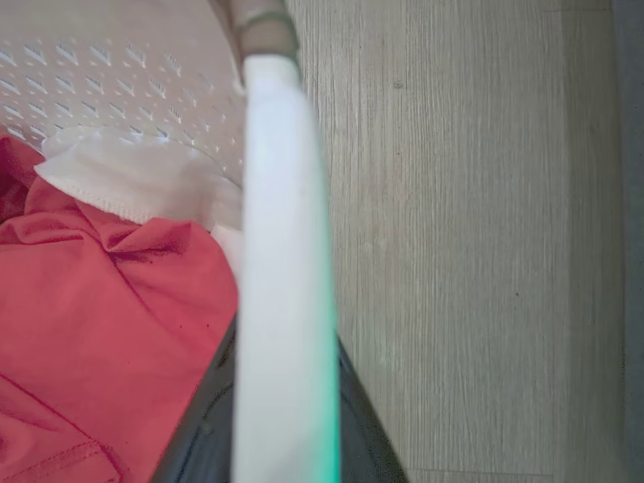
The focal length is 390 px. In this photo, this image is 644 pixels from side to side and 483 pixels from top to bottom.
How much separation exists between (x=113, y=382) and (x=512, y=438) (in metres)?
0.235

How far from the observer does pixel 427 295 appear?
0.265 m

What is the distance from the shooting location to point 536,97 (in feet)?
0.886

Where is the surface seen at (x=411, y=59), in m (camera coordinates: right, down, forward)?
(0.061, -0.127, 0.280)

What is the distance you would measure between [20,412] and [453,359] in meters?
0.234

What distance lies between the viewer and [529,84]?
27.1cm

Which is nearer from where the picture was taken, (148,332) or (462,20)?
(148,332)

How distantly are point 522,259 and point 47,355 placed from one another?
0.265 metres

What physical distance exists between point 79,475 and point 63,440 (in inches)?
0.56

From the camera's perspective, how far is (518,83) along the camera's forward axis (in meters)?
0.272

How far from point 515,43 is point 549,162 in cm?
8.4

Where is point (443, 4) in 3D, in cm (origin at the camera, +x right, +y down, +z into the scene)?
(8.4, -16.5, 28.1)

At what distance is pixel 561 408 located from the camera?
25.2 cm

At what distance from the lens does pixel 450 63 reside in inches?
10.92

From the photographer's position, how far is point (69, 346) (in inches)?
5.65

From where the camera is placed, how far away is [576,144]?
0.880 ft

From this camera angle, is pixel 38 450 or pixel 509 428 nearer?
pixel 38 450

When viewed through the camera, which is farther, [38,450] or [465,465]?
[465,465]

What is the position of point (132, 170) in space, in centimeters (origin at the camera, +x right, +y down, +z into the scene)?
(-8.1, -3.1, 15.9)

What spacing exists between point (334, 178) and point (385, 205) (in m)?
0.040

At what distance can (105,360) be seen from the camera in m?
0.145
